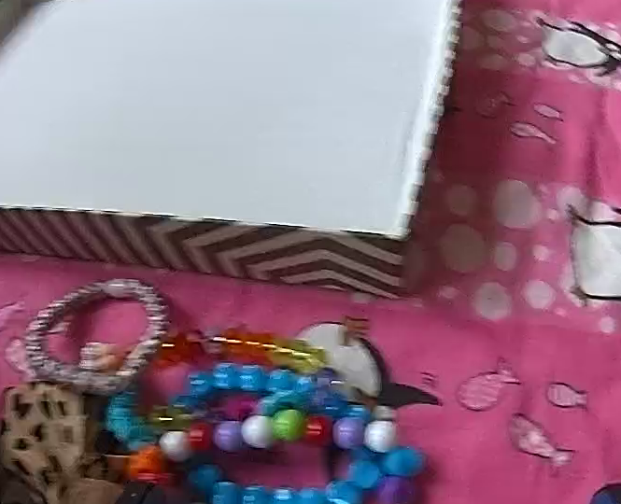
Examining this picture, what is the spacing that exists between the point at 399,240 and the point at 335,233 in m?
0.019

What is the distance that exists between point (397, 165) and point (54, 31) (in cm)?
27.1

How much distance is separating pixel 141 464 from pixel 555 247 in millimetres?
164

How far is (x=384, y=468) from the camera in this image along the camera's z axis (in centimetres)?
16.0

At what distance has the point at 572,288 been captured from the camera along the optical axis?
0.636 feet

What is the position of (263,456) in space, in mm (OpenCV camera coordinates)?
(-16, 64, 173)

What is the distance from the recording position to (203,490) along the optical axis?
0.163 metres

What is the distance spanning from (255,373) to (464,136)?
0.137 meters

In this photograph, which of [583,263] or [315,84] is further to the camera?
[315,84]

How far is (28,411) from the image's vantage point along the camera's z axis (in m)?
0.180

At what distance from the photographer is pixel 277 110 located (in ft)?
0.869

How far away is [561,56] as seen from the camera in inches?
10.69

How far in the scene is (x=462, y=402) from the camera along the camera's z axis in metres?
0.175

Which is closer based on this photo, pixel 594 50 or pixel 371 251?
pixel 371 251

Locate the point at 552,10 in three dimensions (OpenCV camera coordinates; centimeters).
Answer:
(13.7, -14.7, 29.8)

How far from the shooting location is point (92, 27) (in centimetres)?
34.3

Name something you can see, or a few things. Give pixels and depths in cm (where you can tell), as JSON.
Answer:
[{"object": "leopard-print scrunchie", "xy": [46, 433], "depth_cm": 17.3}, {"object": "pearly bracelet", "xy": [97, 333]}]

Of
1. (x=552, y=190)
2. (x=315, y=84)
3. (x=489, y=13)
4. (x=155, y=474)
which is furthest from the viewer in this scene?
(x=489, y=13)
